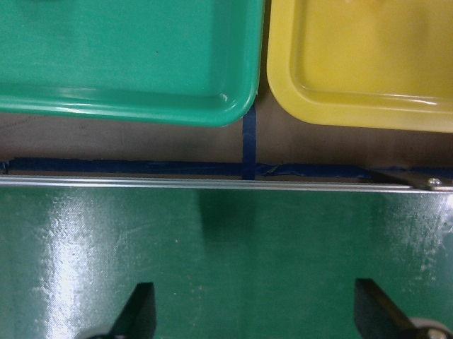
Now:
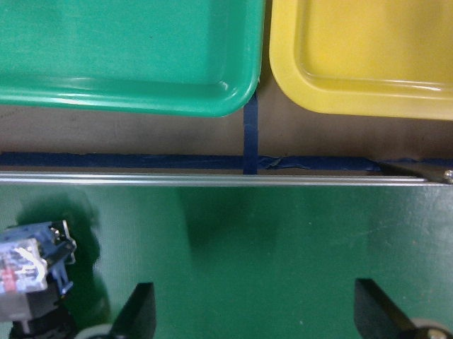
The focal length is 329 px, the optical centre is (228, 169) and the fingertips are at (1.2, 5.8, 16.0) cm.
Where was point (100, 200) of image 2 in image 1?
[110, 203]
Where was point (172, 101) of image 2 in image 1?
[176, 111]
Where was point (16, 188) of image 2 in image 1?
[31, 191]
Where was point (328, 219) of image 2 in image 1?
[324, 223]
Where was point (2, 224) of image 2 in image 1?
[17, 224]
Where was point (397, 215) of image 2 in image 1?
[389, 219]
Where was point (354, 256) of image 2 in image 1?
[352, 256]
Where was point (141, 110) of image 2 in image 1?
[147, 119]
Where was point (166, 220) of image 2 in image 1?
[174, 221]
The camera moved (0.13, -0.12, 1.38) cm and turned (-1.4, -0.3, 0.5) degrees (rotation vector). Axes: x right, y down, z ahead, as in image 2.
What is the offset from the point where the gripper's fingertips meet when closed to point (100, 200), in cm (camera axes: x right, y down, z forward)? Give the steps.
Same point in image 1: (110, 203)
Lens distortion: small, but the shift is too small to rely on once the turn is undone
Depth by eye ≈ 16.7 cm
Right of the camera = (x − centre x) × depth ÷ focal length = (100 − 228) × 16.7 ÷ 329 = -6.5 cm
Down from the camera = (y − centre y) × depth ÷ focal length = (200 − 169) × 16.7 ÷ 329 = 1.6 cm
Offset = (right, down, depth) − fingertips = (-6.5, 1.6, 16.7) − (1.2, 5.8, 16.0) = (-7.7, -4.2, 0.7) cm
Would closing now pinch that exact spot? no
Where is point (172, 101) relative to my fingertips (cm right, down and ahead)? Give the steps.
Same point in image 1: (176, 111)
Lens distortion: small
Corrected for the turn = (176, 111) rotated by (1.4, 0.3, -0.5) degrees = (177, 103)
Shift in x = 177 − 172 = 5 px, too small to triangulate
Depth by eye ≈ 20.1 cm
Right of the camera = (x − centre x) × depth ÷ focal length = (172 − 228) × 20.1 ÷ 329 = -3.4 cm
Down from the camera = (y − centre y) × depth ÷ focal length = (101 − 169) × 20.1 ÷ 329 = -4.2 cm
Offset = (right, down, depth) − fingertips = (-3.4, -4.2, 20.1) − (1.2, 5.8, 16.0) = (-4.6, -10.0, 4.1) cm
Would closing now pinch that exact spot? no
